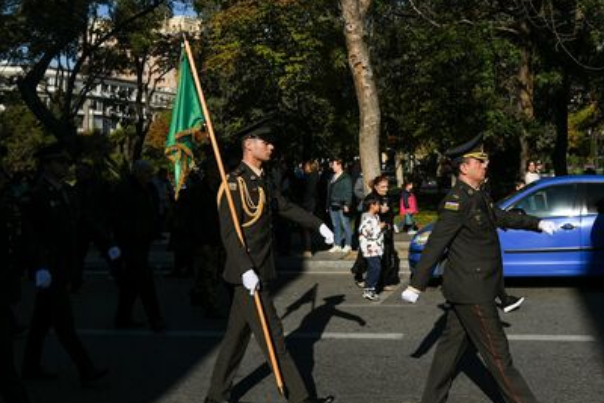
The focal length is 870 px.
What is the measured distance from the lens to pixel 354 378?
6623mm

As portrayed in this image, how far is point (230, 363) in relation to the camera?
569cm

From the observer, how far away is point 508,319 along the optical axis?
8.86 metres

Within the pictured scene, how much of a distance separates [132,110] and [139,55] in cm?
379

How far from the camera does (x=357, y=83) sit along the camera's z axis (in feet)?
53.6

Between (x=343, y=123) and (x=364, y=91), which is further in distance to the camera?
(x=343, y=123)

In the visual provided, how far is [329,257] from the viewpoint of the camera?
14751 millimetres

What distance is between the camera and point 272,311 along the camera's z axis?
18.5 ft

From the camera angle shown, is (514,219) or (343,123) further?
(343,123)

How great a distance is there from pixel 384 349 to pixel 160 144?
232 feet

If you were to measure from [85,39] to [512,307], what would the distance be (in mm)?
23786

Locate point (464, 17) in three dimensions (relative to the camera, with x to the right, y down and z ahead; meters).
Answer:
(4.88, -5.54, 26.19)

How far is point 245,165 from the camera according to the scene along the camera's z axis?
574 centimetres

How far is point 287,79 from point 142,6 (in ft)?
17.0

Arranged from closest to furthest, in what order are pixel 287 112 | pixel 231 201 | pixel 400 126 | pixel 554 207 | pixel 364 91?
pixel 231 201 < pixel 554 207 < pixel 364 91 < pixel 287 112 < pixel 400 126

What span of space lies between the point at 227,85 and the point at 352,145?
18.6 ft

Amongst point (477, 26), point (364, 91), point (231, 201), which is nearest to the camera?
point (231, 201)

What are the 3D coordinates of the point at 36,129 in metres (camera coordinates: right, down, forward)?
(-20.11, -5.50, 65.63)

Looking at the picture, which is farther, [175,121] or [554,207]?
[554,207]

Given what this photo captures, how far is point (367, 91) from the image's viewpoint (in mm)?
16240

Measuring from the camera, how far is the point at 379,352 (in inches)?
295

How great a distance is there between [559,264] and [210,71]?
86.9ft

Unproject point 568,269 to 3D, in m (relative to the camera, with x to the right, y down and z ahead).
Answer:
(3.20, 0.81, 10.61)
